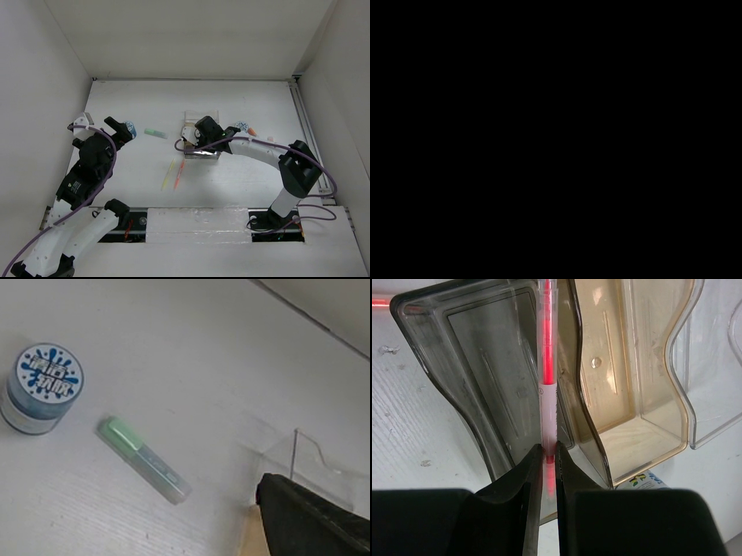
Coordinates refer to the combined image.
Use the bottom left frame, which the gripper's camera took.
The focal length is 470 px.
Q1. Quick check: the blue-grey roll seen at (42,386) wider than 0.03 m? Write 1 for yes and 0 for no.
A1. 1

Q2. Work out how long the blue-grey roll seen at (42,386) is. Measure in meters.
A2. That's around 0.089 m.

Q3. Between the green marker seen at (145,459) and the blue-grey roll seen at (42,386), what's closest to the camera?
A3. Should be the blue-grey roll.

